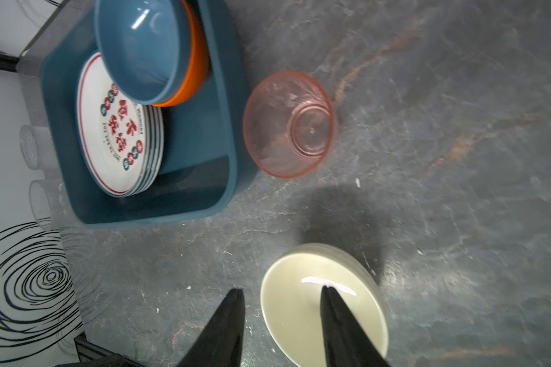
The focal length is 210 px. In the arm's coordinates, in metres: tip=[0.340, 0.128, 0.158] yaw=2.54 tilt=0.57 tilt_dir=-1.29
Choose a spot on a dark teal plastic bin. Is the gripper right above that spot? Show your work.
Dark teal plastic bin: pixel (207, 168)
Spot straight below the gripper: (339, 211)
Gap right in the image ≈ -0.181 m
Gap up in the image ≈ 0.038 m
Image right, in the arm's axes = (cos(yaw), sin(yaw)) = (cos(2.54), sin(2.54)) = (-0.824, 0.566)
Image up, in the arm's axes = (-sin(yaw), cos(yaw)) = (-0.566, -0.824)
Move = gap right · image right + gap up · image up = -0.181 · (-0.824, 0.566) + 0.038 · (-0.566, -0.824) = (0.128, -0.134) m
Goal = tip + move = (0.340, 0.128) + (0.128, -0.134) = (0.468, -0.006) m
Length of the move = √(0.128² + (-0.134)²) = 0.185 m
Lined up (within 0.02 m)? 0.185 ≥ 0.02, so no
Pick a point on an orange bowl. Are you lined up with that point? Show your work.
Orange bowl: pixel (198, 68)
Spot straight below the gripper: (339, 211)
Gap right in the image ≈ -0.140 m
Gap up in the image ≈ 0.143 m
Image right, in the arm's axes = (cos(yaw), sin(yaw)) = (cos(2.54), sin(2.54)) = (-0.824, 0.566)
Image up, in the arm's axes = (-sin(yaw), cos(yaw)) = (-0.566, -0.824)
Move = gap right · image right + gap up · image up = -0.140 · (-0.824, 0.566) + 0.143 · (-0.566, -0.824) = (0.034, -0.197) m
Goal = tip + move = (0.340, 0.128) + (0.034, -0.197) = (0.374, -0.069) m
Length of the move = √(0.034² + (-0.197)²) = 0.200 m
Lined up (within 0.02 m)? 0.200 ≥ 0.02, so no
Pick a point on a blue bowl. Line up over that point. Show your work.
Blue bowl: pixel (140, 19)
Spot straight below the gripper: (339, 211)
Gap right in the image ≈ -0.205 m
Gap up in the image ≈ 0.194 m
Image right, in the arm's axes = (cos(yaw), sin(yaw)) = (cos(2.54), sin(2.54)) = (-0.824, 0.566)
Image up, in the arm's axes = (-sin(yaw), cos(yaw)) = (-0.566, -0.824)
Move = gap right · image right + gap up · image up = -0.205 · (-0.824, 0.566) + 0.194 · (-0.566, -0.824) = (0.059, -0.276) m
Goal = tip + move = (0.340, 0.128) + (0.059, -0.276) = (0.399, -0.148) m
Length of the move = √(0.059² + (-0.276)²) = 0.282 m
Lined up before moving (within 0.02 m)? 0.282 ≥ 0.02, so no
